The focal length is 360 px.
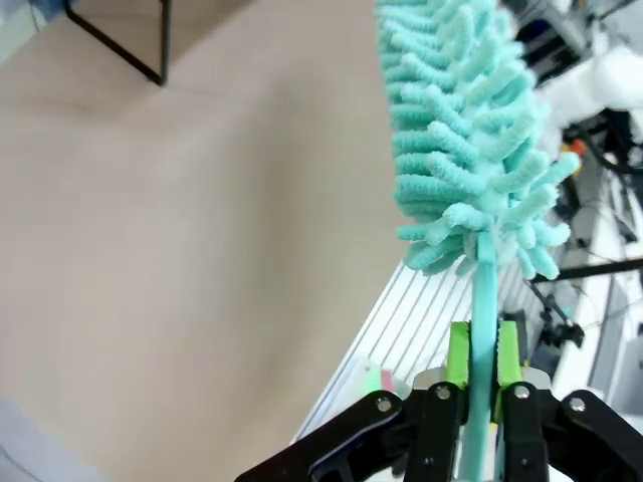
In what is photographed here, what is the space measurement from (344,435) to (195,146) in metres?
0.386

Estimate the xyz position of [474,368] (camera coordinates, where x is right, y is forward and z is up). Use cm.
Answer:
(5.4, 12.3, -4.0)

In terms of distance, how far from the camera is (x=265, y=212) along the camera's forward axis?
0.436 meters

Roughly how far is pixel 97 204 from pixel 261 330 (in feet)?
0.746

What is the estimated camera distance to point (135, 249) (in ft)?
1.093

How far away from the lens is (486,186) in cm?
13.5

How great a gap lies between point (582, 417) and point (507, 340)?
0.145ft

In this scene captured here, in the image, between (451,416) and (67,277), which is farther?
(67,277)

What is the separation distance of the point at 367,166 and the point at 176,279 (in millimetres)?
349

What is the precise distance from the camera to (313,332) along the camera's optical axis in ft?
1.462

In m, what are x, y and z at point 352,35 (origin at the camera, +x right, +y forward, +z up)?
(0.046, 0.620, 0.441)

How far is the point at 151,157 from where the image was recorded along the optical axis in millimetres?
358

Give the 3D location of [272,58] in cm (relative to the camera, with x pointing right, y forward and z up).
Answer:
(-8.5, 48.9, 30.5)

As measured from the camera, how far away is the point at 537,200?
4.93 inches

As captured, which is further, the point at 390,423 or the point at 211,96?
the point at 211,96

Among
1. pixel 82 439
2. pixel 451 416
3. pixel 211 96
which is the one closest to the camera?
pixel 451 416

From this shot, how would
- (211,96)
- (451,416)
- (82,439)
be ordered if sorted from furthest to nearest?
(211,96)
(82,439)
(451,416)

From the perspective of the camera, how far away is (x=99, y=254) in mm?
310

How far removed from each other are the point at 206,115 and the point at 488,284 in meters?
0.396

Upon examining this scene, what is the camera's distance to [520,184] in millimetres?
129

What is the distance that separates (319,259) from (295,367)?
142mm

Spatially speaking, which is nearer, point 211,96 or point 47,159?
point 47,159

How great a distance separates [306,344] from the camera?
436 mm
